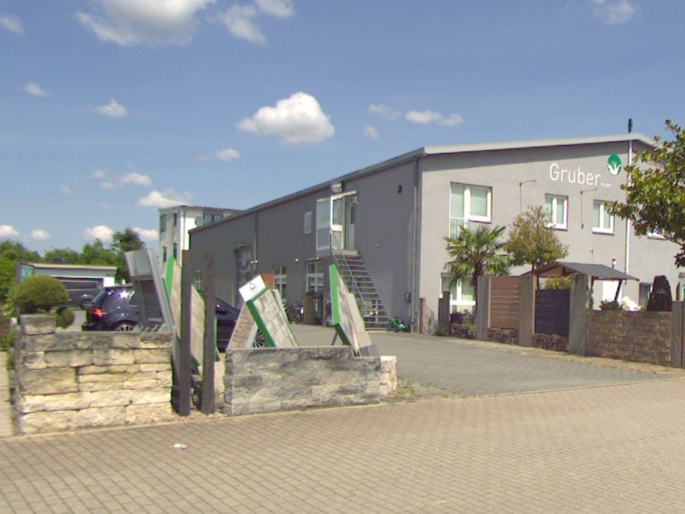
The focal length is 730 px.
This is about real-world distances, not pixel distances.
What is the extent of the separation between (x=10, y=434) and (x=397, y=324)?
19075mm

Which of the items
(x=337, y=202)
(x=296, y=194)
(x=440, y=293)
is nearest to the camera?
(x=440, y=293)

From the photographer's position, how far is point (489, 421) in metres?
7.94

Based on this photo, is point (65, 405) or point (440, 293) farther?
point (440, 293)

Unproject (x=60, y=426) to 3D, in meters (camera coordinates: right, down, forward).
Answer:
(-2.59, 1.52, 6.93)

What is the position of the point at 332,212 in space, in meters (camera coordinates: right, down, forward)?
(-0.32, -1.66, 29.12)

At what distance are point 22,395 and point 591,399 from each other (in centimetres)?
707

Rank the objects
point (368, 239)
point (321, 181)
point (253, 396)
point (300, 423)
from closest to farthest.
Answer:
1. point (300, 423)
2. point (253, 396)
3. point (368, 239)
4. point (321, 181)

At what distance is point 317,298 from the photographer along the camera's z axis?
103 ft

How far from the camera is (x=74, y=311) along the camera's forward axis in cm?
949

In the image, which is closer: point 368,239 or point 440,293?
point 440,293

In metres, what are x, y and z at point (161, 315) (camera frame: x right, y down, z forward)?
(-2.01, 0.64, 8.35)

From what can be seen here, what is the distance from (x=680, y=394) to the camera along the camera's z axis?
34.6 ft

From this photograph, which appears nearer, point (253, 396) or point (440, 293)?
point (253, 396)

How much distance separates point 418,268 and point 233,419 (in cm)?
1785

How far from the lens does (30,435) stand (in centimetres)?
665

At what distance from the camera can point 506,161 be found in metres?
26.4

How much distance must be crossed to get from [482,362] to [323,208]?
628 inches

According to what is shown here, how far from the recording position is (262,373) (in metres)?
8.11

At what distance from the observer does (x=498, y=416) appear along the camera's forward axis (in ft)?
27.0

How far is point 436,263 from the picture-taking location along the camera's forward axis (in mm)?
25050

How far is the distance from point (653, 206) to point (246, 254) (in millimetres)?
31767

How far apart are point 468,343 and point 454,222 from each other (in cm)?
711
